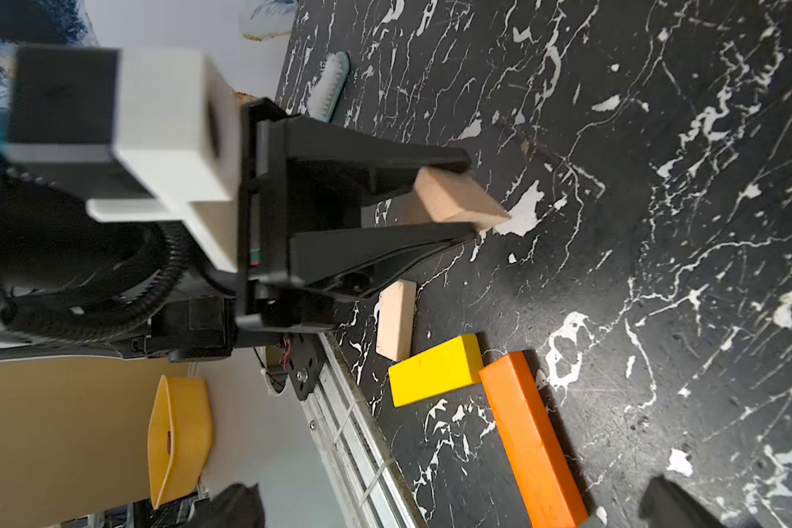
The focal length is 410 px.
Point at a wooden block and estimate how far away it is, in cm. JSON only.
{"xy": [548, 487], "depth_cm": 21.6}
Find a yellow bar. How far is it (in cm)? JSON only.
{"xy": [443, 369], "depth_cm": 28.0}
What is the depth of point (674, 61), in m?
0.192
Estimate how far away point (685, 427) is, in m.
0.183
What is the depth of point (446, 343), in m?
0.279
